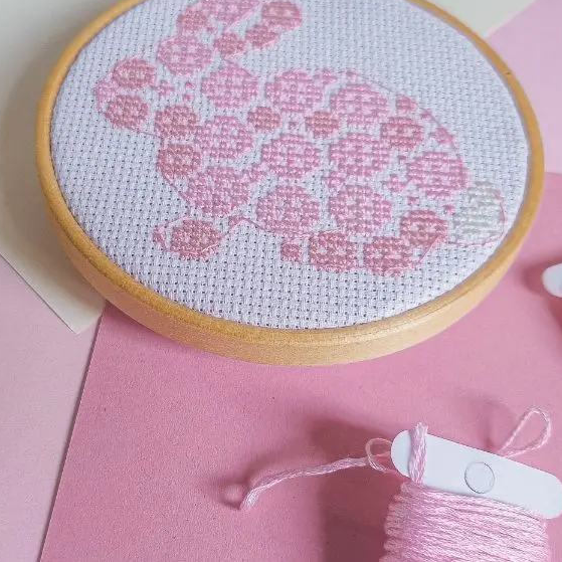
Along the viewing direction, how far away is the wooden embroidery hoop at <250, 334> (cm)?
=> ~21.8 centimeters.
